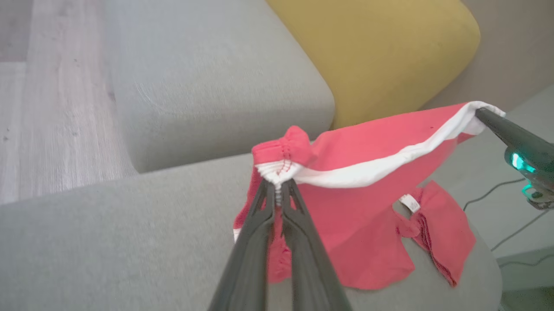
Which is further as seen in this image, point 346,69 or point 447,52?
point 346,69

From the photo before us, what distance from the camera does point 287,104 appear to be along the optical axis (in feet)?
1.766

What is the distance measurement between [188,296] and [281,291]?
107mm

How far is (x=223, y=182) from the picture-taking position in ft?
1.066

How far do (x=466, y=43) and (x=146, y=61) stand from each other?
2.531 feet

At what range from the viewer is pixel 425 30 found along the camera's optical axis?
50.2 cm

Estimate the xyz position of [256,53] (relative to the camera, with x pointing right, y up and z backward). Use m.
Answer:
(-0.055, 0.298, -0.563)

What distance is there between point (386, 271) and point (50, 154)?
2.862 feet

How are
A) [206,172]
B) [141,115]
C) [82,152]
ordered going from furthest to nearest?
[82,152], [141,115], [206,172]

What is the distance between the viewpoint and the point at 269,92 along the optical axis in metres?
0.519

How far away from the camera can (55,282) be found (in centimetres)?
18.9

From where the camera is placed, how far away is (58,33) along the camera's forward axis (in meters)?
0.790

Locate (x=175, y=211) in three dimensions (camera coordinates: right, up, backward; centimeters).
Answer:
(-13.1, -6.1, -27.1)

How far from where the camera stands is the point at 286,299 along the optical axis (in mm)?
245

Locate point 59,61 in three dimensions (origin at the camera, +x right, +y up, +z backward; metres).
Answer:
(-0.798, 0.378, -0.727)

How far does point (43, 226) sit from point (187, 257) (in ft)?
0.519

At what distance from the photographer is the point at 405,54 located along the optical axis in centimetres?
53.9

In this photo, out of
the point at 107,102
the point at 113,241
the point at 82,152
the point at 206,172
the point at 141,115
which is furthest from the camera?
the point at 107,102

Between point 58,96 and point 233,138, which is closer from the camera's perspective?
point 233,138

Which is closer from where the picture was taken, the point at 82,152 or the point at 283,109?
the point at 283,109

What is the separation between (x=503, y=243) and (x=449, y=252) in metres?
0.703

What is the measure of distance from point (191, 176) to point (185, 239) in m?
0.101

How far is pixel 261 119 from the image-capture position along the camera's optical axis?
1.656 ft
